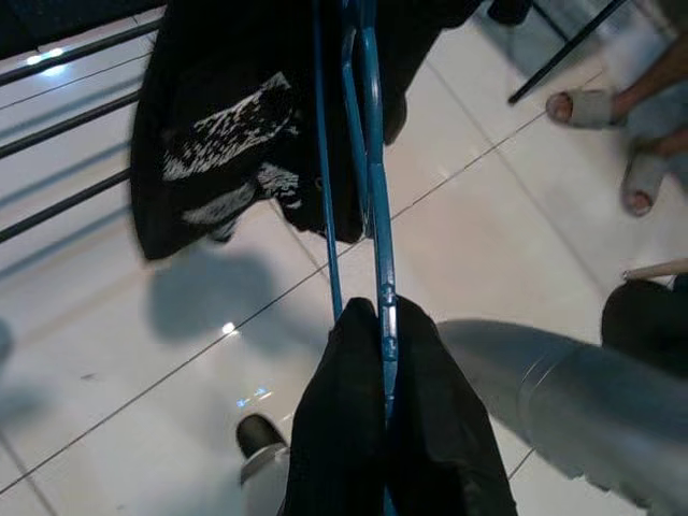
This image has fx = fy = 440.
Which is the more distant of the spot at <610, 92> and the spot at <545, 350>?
the spot at <610, 92>
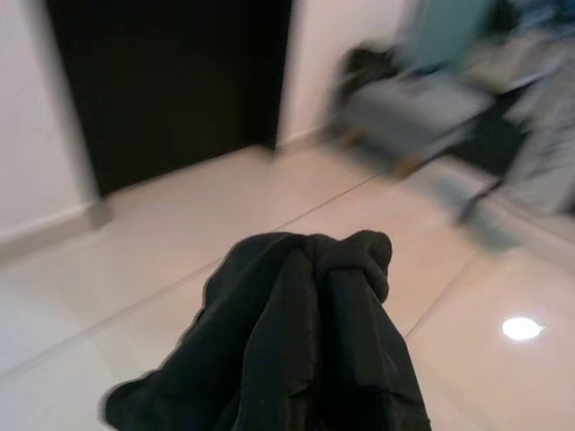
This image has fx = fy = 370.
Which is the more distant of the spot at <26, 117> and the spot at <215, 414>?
the spot at <26, 117>
